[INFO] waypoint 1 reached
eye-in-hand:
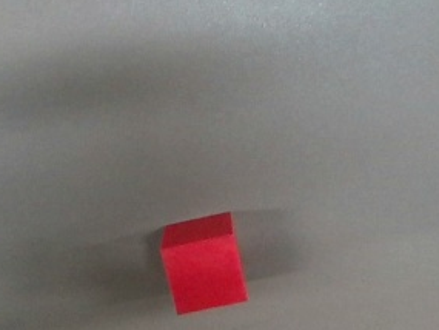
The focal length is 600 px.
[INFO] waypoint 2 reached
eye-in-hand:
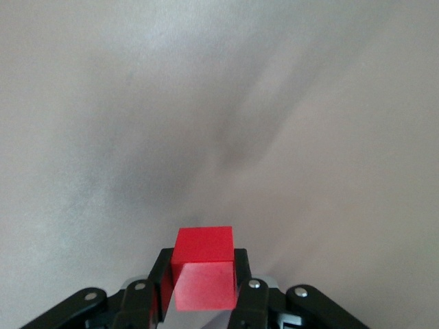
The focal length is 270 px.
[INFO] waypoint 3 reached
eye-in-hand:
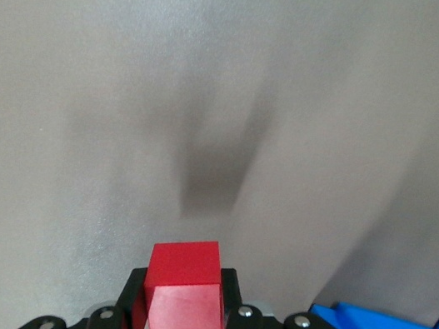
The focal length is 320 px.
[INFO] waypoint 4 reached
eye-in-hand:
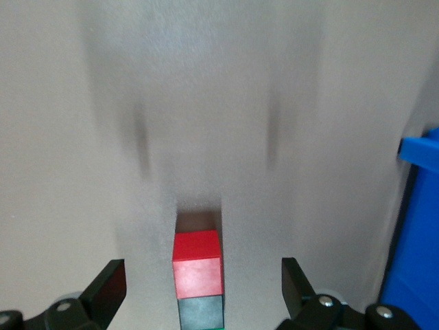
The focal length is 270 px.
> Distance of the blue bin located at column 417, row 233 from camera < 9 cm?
nope
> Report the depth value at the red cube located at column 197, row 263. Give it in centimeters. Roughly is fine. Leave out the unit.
19
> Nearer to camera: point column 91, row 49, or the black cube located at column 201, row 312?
point column 91, row 49
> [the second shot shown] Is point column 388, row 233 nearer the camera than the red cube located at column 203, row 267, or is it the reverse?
red cube located at column 203, row 267
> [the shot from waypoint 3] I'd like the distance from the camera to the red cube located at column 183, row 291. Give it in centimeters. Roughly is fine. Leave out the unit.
14
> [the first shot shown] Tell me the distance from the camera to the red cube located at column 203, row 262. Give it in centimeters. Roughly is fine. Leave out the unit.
28
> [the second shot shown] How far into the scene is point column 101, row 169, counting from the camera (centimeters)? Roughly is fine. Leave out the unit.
23
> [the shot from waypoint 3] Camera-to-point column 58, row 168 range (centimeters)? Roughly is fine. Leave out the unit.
20
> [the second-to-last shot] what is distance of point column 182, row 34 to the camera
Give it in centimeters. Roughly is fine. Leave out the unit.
19
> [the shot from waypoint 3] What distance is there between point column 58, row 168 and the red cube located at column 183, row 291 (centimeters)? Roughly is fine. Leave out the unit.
12
